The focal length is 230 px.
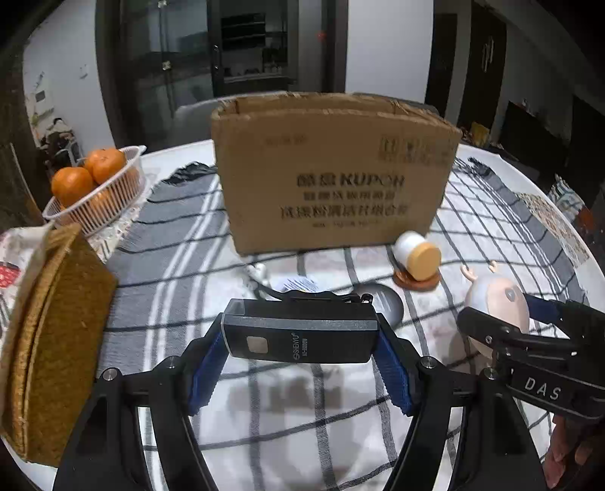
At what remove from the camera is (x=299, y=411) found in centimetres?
14.8

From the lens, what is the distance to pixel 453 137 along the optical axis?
0.158 m

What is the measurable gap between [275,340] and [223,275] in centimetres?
15.6

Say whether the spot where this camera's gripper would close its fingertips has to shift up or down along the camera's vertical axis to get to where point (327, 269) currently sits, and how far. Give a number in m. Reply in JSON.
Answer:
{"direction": "up", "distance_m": 0.022}

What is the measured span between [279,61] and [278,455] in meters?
3.754

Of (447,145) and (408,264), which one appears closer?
(447,145)

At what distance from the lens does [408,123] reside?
14.9cm

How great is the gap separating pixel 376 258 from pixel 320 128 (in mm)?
155

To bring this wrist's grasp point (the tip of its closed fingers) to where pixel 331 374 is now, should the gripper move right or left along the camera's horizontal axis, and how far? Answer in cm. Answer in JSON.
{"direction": "right", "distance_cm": 2.5}

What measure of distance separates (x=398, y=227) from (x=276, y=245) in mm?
134

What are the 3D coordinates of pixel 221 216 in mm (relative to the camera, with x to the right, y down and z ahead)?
(-108, -56, 304)

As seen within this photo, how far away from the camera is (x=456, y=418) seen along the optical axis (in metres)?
0.128

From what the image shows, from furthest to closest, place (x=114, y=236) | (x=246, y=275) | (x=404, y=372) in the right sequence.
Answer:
(x=114, y=236) > (x=246, y=275) > (x=404, y=372)

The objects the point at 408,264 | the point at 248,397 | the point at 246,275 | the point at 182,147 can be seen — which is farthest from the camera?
the point at 182,147

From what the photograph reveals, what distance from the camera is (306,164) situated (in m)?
0.176

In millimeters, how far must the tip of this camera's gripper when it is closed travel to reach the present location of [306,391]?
75

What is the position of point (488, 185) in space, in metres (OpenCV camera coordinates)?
(0.464, -0.175, 0.410)

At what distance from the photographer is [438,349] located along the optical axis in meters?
0.176

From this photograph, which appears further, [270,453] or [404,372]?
[270,453]

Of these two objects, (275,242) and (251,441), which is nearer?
(251,441)

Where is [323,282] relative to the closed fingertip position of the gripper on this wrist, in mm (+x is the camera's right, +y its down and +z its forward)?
(23, -9, 99)

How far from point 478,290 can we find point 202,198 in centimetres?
36.9

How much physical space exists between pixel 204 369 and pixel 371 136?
18.4cm

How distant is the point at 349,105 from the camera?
0.837 ft

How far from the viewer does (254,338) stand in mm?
98

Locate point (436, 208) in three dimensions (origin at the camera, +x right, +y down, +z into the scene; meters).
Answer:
(0.151, -0.053, 0.220)

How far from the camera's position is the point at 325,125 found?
15.1cm
